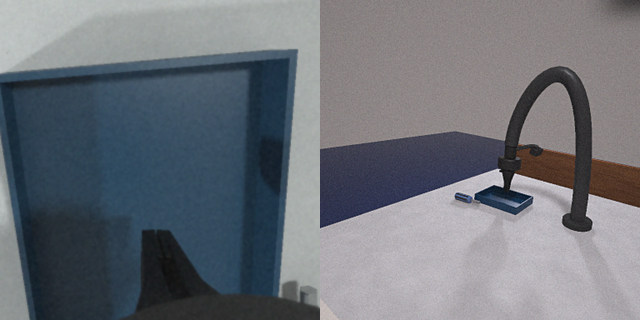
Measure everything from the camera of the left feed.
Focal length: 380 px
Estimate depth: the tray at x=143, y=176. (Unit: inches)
7.8 inches.
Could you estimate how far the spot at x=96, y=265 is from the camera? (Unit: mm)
207 millimetres.
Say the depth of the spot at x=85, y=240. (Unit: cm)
20.2 centimetres.
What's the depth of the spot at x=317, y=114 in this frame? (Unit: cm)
21.1 centimetres.
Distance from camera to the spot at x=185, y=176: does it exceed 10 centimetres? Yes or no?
Yes.
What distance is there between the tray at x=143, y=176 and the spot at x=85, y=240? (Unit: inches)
1.9 inches.
